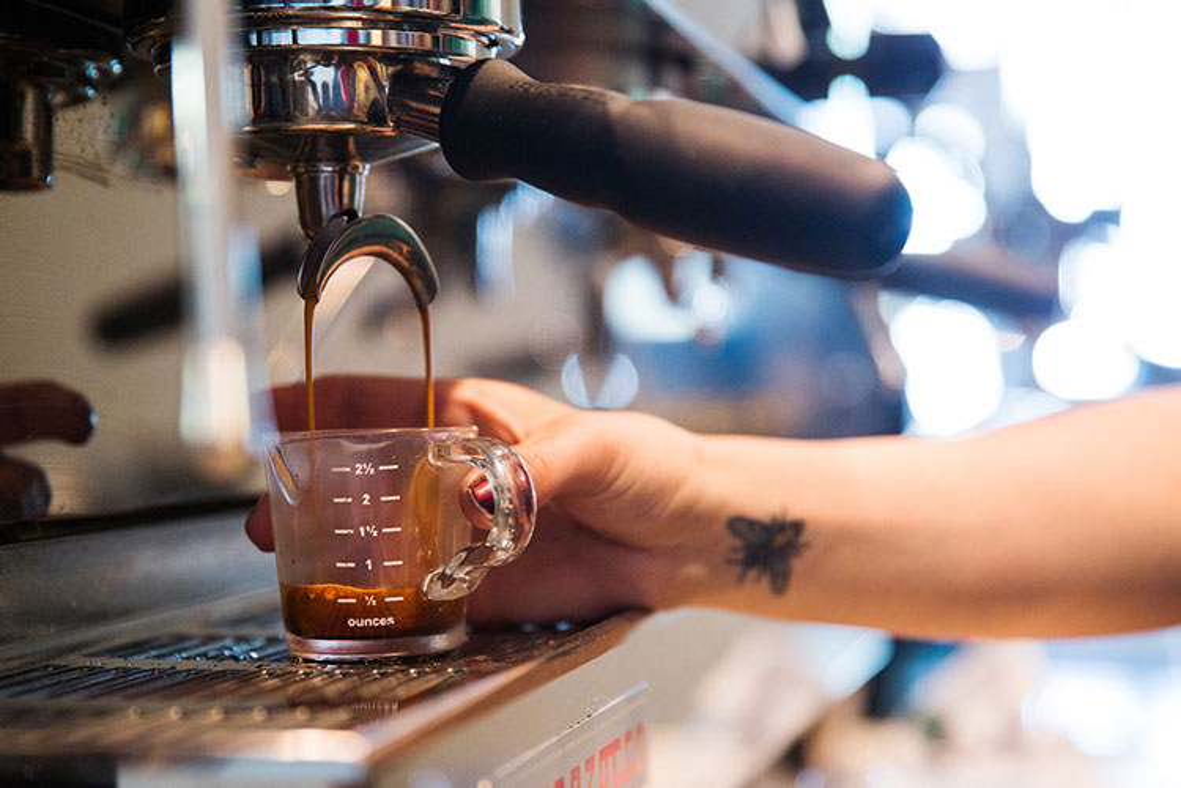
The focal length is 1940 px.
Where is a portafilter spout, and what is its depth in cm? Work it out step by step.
Location: (369, 245)
Edge pixels: (307, 249), (430, 259)
Apparent size = √((430 - 307)² + (259 - 249)²) = 123 px
Physical size ≈ 3.7 cm
Depth = focal length × physical size / apparent size = 1940 × 3.7 / 123 = 58.4 cm
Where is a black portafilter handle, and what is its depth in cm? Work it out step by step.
Location: (682, 170)
Edge pixels: (443, 107), (909, 230)
Apparent size = √((909 - 443)² + (230 - 107)²) = 482 px
Physical size ≈ 12.7 cm
Depth = focal length × physical size / apparent size = 1940 × 12.7 / 482 = 51.1 cm
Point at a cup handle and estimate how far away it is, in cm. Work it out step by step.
Location: (503, 517)
Edge pixels: (470, 593), (499, 442)
Apparent size = √((499 - 470)² + (593 - 442)²) = 154 px
Physical size ≈ 4.3 cm
Depth = focal length × physical size / apparent size = 1940 × 4.3 / 154 = 54.2 cm
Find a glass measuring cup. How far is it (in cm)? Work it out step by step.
Location: (386, 535)
Edge pixels: (282, 594), (522, 462)
Apparent size = √((522 - 282)² + (594 - 462)²) = 274 px
Physical size ≈ 7.9 cm
Depth = focal length × physical size / apparent size = 1940 × 7.9 / 274 = 55.9 cm
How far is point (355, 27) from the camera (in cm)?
54.4
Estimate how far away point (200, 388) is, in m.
0.380
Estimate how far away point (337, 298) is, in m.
0.790
